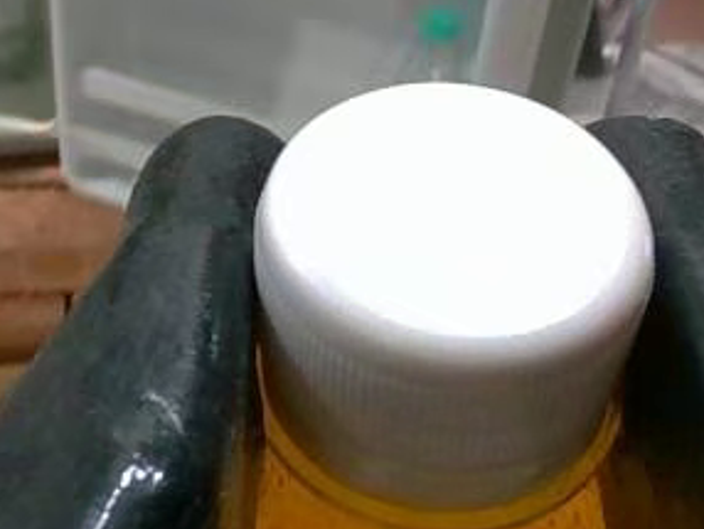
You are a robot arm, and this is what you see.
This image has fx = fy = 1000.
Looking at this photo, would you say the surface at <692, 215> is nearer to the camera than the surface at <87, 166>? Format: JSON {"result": true}
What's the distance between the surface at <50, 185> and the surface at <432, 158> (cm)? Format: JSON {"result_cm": 96.6}
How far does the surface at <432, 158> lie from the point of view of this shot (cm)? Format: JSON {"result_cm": 7.5}
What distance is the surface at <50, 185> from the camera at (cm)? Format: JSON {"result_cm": 98.8}
